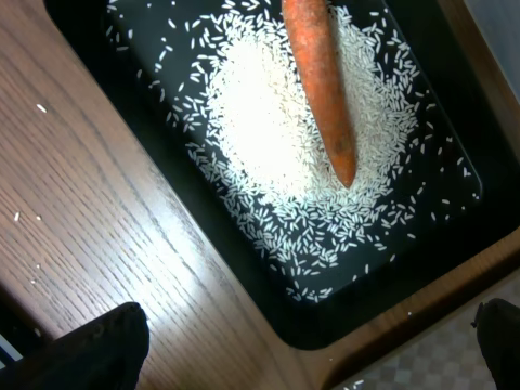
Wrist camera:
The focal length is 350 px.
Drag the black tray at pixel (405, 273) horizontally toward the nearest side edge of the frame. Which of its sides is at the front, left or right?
right
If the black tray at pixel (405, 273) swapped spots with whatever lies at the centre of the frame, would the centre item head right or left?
right
